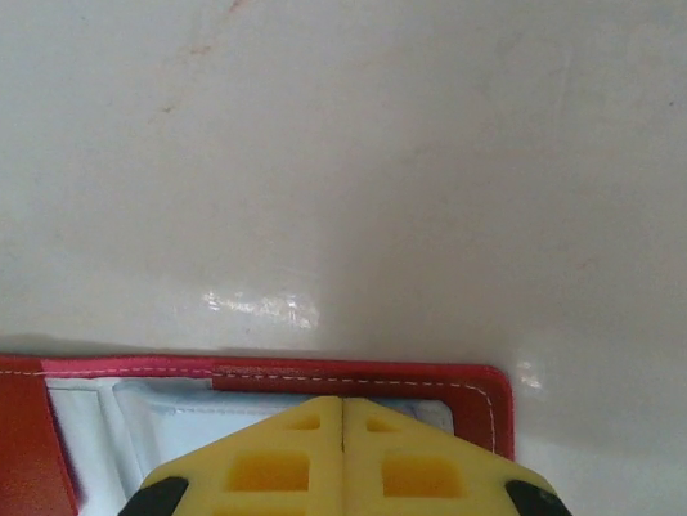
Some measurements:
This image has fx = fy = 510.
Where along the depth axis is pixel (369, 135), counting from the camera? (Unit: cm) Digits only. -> 8.1
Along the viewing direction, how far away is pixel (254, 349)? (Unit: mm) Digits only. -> 103
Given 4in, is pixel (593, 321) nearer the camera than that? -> yes
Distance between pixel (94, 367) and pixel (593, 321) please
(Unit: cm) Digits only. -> 10.2
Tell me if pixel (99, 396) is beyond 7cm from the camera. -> yes
